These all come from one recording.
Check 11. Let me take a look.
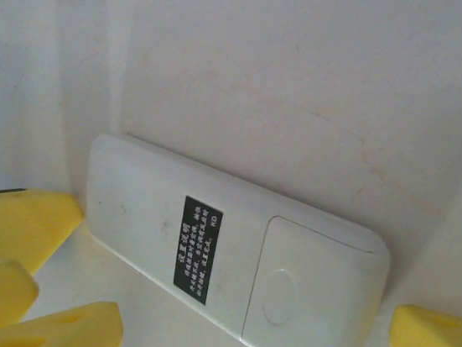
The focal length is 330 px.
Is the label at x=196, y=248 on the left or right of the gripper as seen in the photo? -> left
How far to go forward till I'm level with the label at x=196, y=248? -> 29 mm
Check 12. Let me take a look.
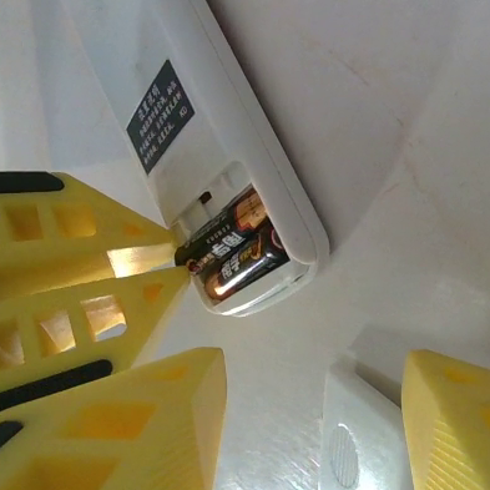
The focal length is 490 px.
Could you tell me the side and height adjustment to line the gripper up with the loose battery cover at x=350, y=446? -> right: 10 mm, down: 44 mm
